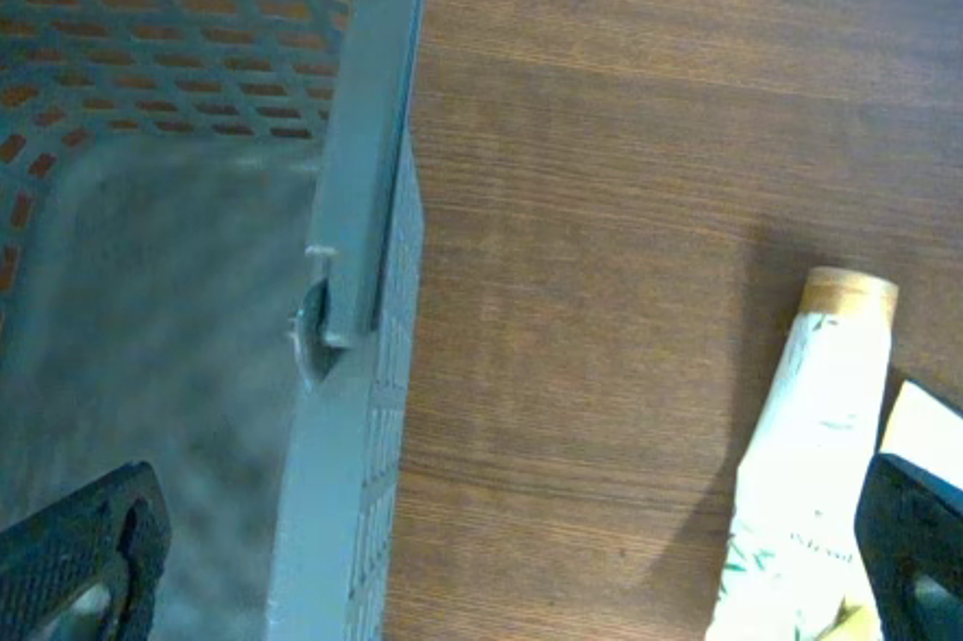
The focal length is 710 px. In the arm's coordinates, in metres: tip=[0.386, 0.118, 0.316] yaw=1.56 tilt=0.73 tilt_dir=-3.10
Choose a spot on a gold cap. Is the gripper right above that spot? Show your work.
Gold cap: pixel (846, 293)
Going straight down, the gripper lands at: (543, 459)
Gap right in the picture: about 0.167 m
Gap up in the picture: about 0.088 m
Picture right, in the arm's axes = (cos(yaw), sin(yaw)) = (cos(1.56), sin(1.56)) = (0.011, 1.000)
Picture up, in the arm's axes = (-sin(yaw), cos(yaw)) = (-1.000, 0.011)
Move = gap right * picture right + gap up * picture up = 0.167 * (0.011, 1.000) + 0.088 * (-1.000, 0.011) = (-0.086, 0.168) m
Target = tip + move = (0.386, 0.118) + (-0.086, 0.168) = (0.300, 0.286) m
Distance to move = sqrt((-0.086)^2 + 0.168^2) = 0.189 m
Lined up (within 0.02 m)? 0.189 >= 0.02, so no
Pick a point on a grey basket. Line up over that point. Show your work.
Grey basket: pixel (86, 293)
Going straight down, the gripper lands at: (543, 459)
Gap right in the picture: about -0.263 m
Gap up in the picture: about 0.090 m
Picture right, in the arm's axes = (cos(yaw), sin(yaw)) = (cos(1.56), sin(1.56)) = (0.011, 1.000)
Picture up, in the arm's axes = (-sin(yaw), cos(yaw)) = (-1.000, 0.011)
Move = gap right * picture right + gap up * picture up = -0.263 * (0.011, 1.000) + 0.090 * (-1.000, 0.011) = (-0.093, -0.262) m
Target = tip + move = (0.386, 0.118) + (-0.093, -0.262) = (0.293, -0.144) m
Distance to move = sqrt((-0.093)^2 + (-0.262)^2) = 0.278 m
Lined up before the move (within 0.02 m)? 0.278 >= 0.02, so no
